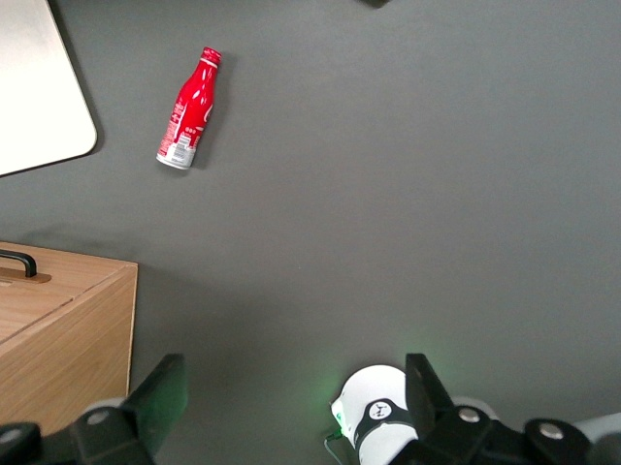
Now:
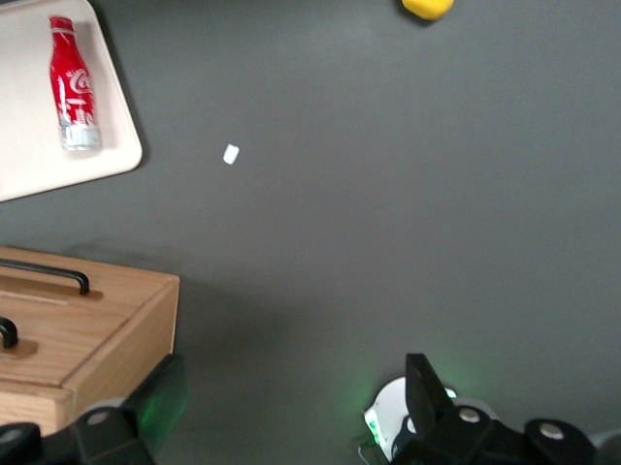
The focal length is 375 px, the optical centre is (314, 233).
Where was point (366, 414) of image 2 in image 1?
[333, 405]
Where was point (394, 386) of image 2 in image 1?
[361, 376]
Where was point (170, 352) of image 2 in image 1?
[130, 340]
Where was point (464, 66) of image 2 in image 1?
[417, 46]
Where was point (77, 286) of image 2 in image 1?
[23, 268]
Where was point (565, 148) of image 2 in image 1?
[522, 128]
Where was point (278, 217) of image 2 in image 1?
[237, 201]
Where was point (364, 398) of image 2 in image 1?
[331, 389]
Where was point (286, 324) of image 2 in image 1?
[249, 311]
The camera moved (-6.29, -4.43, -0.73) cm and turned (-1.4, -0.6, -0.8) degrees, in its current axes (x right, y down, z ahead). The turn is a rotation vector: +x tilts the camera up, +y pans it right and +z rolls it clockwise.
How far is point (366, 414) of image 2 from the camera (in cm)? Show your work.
In image 1: (333, 405)
Lens distortion: small
Without the rotation = (333, 405) rotated by (1.4, 0.6, 0.8) degrees = (334, 394)
Shift in x = 334 − 366 = -32 px
Pixels from centre = 334 − 314 = 20 px
Depth = (focal length × move right − pixels from centre × move ahead) ÷ shift = (375 × (-6.29) − 20 × (-0.73)) ÷ (-32) = (-2358.75 − (-14.6)) ÷ (-32) = -2344.15 ÷ (-32) = 73.3 cm
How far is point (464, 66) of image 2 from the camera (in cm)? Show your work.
In image 1: (417, 46)
Lens distortion: small
Without the rotation = (417, 46) rotated by (1.4, 0.6, 0.8) degrees = (425, 35)
Shift in x = 425 − 464 = -39 px
Pixels from centre = 425 − 314 = 111 px
Depth = (focal length × move right − pixels from centre × move ahead) ÷ shift = (375 × (-6.29) − 111 × (-0.73)) ÷ (-39) = (-2358.75 − (-81.03)) ÷ (-39) = -2277.72 ÷ (-39) = 58.4 cm
